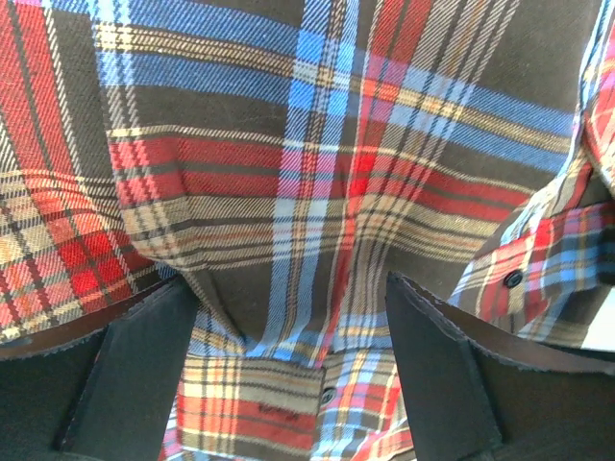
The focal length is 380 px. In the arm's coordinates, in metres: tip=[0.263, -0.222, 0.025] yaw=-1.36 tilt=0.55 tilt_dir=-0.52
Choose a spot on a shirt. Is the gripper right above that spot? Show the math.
Shirt: pixel (281, 153)
Spot straight below the gripper: (291, 277)
Error right in the picture ≈ -0.004 m
Error up in the picture ≈ 0.052 m
Picture right, in the arm's axes = (cos(yaw), sin(yaw)) = (cos(-1.36), sin(-1.36)) = (0.209, -0.978)
Picture up, in the arm's axes = (-sin(yaw), cos(yaw)) = (0.978, 0.209)
Move = error right * picture right + error up * picture up = -0.004 * (0.209, -0.978) + 0.052 * (0.978, 0.209) = (0.050, 0.015) m
Goal = tip + move = (0.263, -0.222) + (0.050, 0.015) = (0.313, -0.207) m
Length of the move = sqrt(0.050^2 + 0.015^2) = 0.052 m
Lined up (within 0.02 m)? 0.052 >= 0.02, so no
